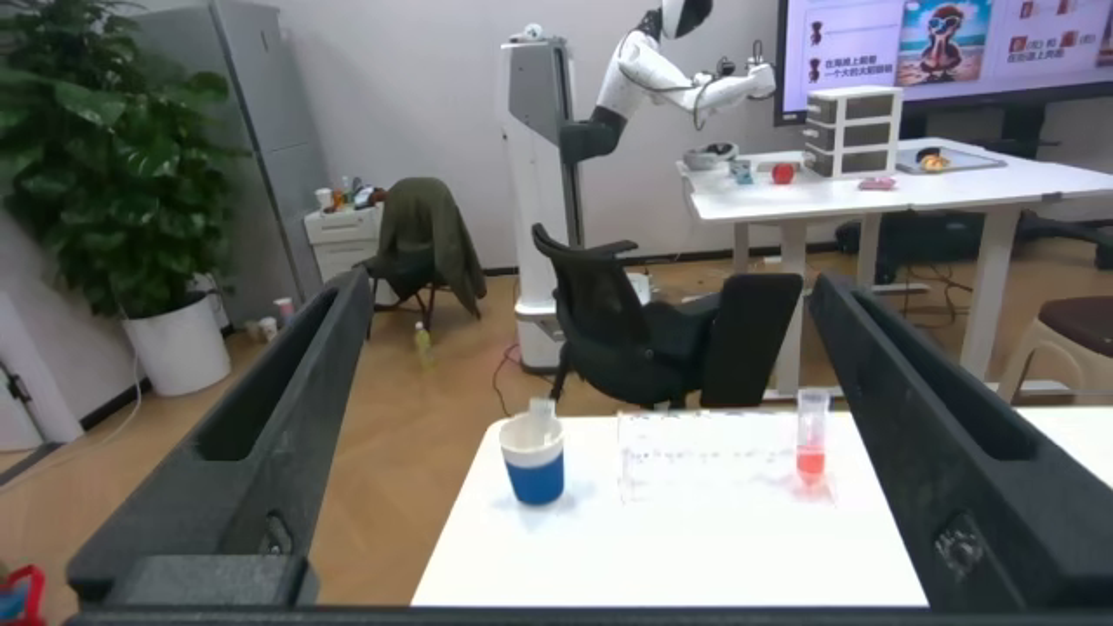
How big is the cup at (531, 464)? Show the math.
True size ≈ 10.2 cm
Endpoints: (531, 414), (531, 505)
Size in pixels = 505 - 414 = 91 px
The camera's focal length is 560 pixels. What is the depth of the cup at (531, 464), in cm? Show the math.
Distance from the camera = focal length × true size / size in pixels = 560 × 10.2 / 91 = 62.8 cm
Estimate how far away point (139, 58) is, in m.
2.622
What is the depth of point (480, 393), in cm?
232.3
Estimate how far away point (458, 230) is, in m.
2.821
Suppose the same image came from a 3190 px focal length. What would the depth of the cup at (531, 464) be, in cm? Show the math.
Distance from the camera = focal length × true size / size in pixels = 3190 × 10.2 / 91 = 357.6 cm
